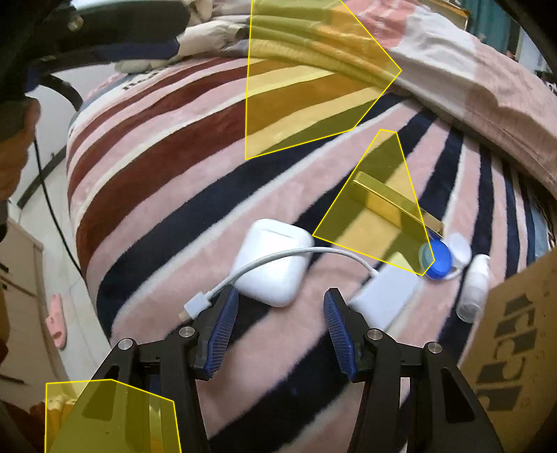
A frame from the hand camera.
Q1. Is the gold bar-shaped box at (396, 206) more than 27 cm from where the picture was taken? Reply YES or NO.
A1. NO

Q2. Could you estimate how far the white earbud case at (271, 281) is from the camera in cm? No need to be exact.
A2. About 12 cm from the camera.

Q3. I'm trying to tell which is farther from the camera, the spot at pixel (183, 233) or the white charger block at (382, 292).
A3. The farther one is the spot at pixel (183, 233).

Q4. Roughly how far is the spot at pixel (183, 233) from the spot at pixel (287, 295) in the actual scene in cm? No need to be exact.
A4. Somewhere around 9 cm.

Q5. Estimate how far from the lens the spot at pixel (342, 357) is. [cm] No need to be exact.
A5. Around 8 cm.

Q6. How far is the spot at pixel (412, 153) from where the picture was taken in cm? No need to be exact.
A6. Depth: 20 cm.

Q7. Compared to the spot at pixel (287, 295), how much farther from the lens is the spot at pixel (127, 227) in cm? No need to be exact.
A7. Looks like 3 cm.

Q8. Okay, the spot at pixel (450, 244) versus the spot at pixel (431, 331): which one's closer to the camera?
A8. The spot at pixel (431, 331), by the look of it.

